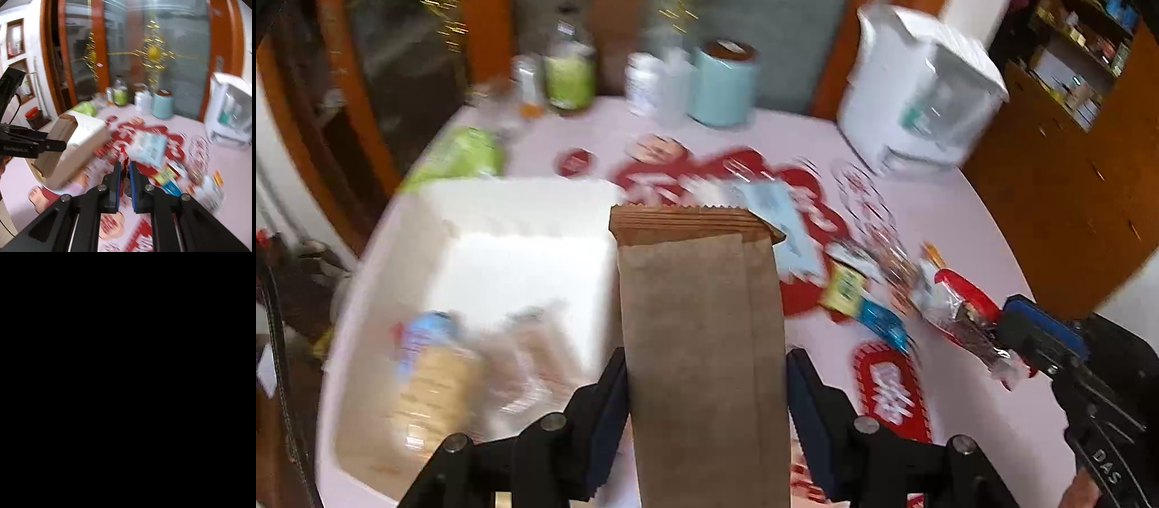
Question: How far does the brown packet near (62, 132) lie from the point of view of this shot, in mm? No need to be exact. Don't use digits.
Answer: Two hundred one millimetres.

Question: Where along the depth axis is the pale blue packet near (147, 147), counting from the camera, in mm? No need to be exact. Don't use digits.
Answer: Four hundred five millimetres.

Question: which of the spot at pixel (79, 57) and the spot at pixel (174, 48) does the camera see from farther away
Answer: The spot at pixel (79, 57).

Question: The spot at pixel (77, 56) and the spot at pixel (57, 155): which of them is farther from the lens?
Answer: The spot at pixel (77, 56).

